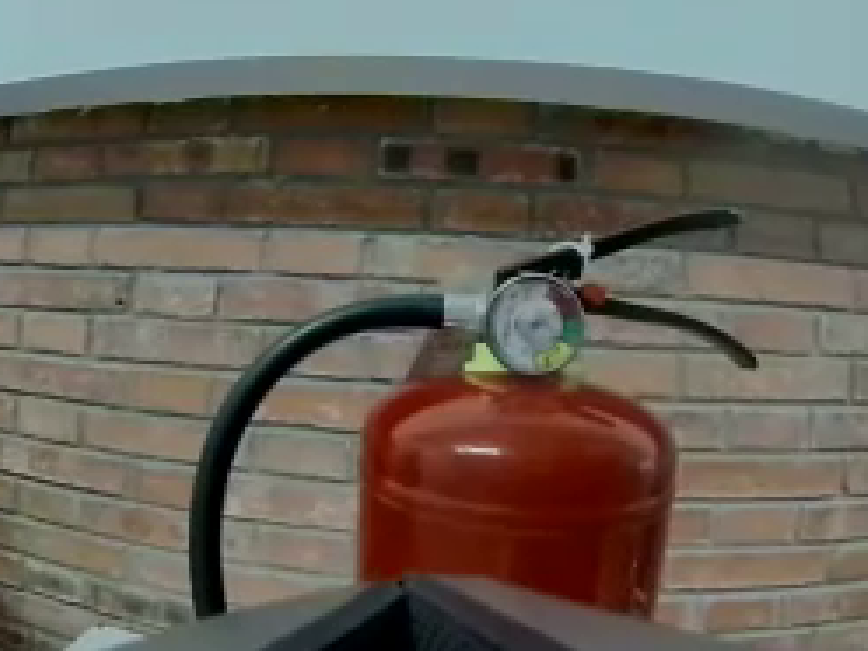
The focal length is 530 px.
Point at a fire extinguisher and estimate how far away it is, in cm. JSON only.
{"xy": [523, 474], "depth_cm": 16.3}
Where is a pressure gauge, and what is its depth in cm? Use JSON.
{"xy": [537, 323], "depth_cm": 18.6}
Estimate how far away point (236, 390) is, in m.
0.21
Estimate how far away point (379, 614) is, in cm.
9.8
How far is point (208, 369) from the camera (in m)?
0.61
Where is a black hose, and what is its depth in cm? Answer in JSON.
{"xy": [390, 313], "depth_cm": 21.2}
